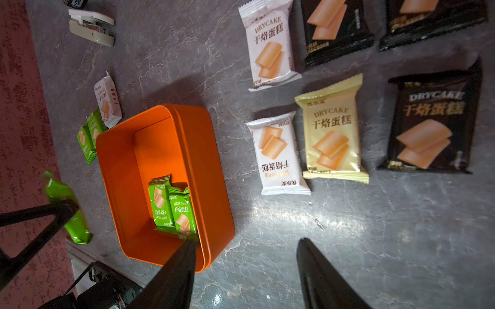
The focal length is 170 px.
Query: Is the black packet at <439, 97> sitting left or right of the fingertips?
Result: Right
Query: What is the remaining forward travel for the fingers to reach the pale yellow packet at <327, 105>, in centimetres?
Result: 9.4 centimetres
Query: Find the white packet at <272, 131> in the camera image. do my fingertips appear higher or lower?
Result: Lower
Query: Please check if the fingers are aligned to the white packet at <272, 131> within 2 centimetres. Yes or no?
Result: No
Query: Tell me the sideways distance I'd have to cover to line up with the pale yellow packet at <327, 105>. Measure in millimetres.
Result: 73 millimetres to the right
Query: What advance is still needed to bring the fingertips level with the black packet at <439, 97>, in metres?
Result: 0.061 metres
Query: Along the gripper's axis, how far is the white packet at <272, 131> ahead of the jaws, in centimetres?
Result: 11.0 centimetres
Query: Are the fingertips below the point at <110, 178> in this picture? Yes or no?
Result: Yes
